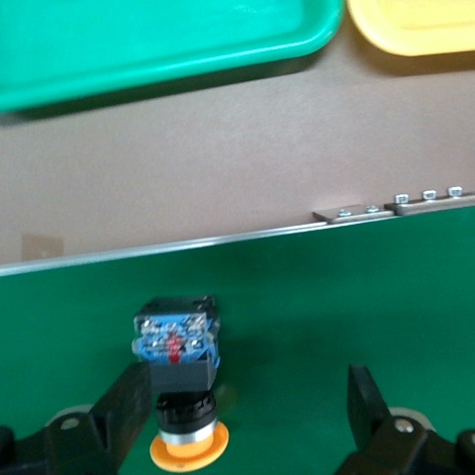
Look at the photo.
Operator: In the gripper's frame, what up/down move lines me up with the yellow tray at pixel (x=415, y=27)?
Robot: 18.6 cm up
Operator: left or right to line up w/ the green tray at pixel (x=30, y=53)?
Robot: left
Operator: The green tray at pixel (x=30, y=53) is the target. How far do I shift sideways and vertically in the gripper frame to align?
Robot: 14.8 cm left, then 16.9 cm up
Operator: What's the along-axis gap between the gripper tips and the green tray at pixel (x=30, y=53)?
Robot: 10.3 cm
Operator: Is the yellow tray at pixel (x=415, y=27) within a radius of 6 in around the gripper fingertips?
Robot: no
